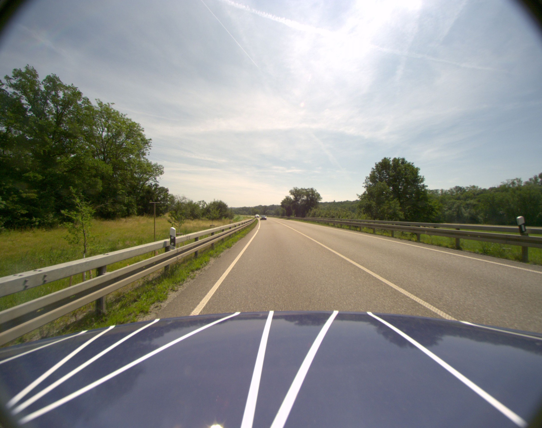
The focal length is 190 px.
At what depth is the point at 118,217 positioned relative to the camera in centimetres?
3576

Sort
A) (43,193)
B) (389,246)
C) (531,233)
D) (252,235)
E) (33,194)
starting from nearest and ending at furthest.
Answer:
(531,233), (389,246), (252,235), (33,194), (43,193)

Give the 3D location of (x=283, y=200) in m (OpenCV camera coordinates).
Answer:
(4.32, -5.76, 70.06)

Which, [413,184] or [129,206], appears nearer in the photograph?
[129,206]

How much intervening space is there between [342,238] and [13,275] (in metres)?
20.7

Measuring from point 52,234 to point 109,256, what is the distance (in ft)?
36.1

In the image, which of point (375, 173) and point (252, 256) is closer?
point (252, 256)

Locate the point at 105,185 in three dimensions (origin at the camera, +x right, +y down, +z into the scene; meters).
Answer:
(-30.67, -5.71, 34.98)

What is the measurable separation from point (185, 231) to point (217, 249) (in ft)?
80.1

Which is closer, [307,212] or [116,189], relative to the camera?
[116,189]

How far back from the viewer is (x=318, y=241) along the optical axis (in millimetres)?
10962

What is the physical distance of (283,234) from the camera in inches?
619

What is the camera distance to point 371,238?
11395 millimetres

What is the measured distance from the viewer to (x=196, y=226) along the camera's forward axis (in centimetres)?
3818

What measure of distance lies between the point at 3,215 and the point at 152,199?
2899 centimetres

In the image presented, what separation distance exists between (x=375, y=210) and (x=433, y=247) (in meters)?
29.4

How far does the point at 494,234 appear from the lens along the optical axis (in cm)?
636

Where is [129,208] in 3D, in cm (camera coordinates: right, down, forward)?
(-3004, -166, 4007)

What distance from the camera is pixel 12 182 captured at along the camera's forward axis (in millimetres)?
20870

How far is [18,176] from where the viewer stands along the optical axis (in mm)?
23356

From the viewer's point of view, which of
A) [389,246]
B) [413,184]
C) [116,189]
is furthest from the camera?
[413,184]

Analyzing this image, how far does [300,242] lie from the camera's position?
10784mm

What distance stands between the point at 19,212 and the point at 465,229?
37.7m
